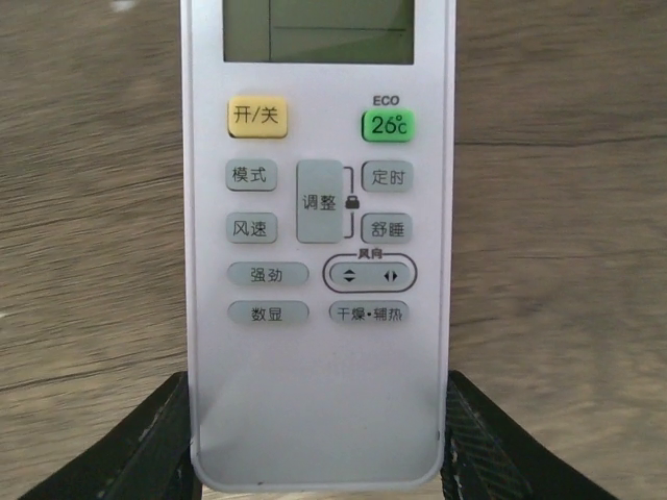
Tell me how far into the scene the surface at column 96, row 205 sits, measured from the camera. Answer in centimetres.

10.1 centimetres

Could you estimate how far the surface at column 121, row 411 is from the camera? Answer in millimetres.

104 millimetres

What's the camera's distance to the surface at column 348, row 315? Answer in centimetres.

8.2 centimetres

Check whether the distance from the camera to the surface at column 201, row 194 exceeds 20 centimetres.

no

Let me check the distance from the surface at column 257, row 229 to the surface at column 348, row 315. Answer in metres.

0.025 metres

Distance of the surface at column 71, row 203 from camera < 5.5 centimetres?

no

